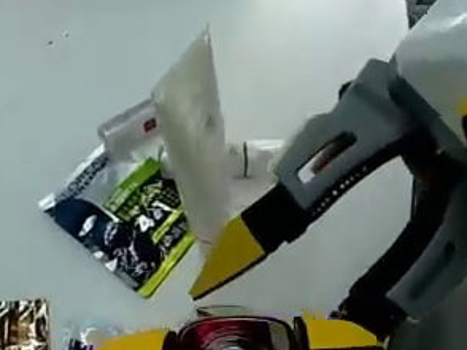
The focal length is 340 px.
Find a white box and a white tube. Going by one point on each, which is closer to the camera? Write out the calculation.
White box: pixel (129, 124), depth ≈ 34.6 cm
White tube: pixel (192, 128), depth ≈ 16.0 cm
Compare the depths: 16.0 < 34.6
Closer: white tube
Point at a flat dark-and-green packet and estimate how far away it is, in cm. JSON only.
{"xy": [126, 218], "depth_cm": 29.9}
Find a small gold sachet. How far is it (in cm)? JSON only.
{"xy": [21, 330], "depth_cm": 23.1}
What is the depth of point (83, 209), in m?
0.308
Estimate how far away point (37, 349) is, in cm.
22.2
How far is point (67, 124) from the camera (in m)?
0.392
